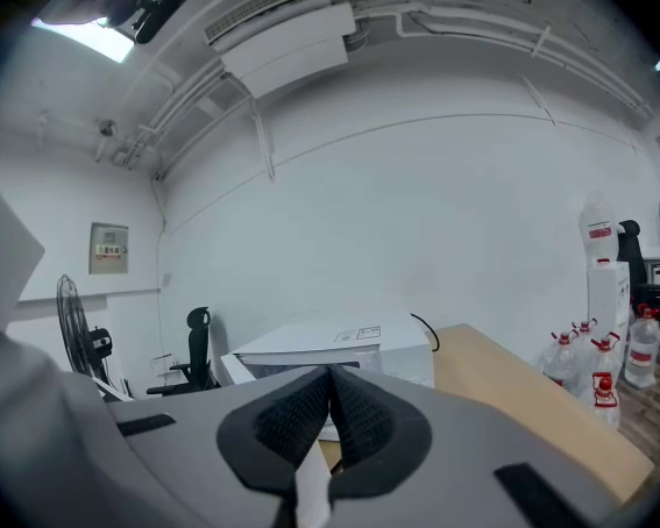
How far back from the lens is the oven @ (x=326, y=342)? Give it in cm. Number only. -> 35
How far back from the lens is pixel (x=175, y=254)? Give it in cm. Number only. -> 174
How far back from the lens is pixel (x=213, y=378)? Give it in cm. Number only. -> 126
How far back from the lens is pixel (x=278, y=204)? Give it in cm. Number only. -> 135
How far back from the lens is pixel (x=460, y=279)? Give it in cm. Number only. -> 98
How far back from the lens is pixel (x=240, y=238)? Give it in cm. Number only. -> 144
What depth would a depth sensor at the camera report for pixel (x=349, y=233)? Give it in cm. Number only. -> 118
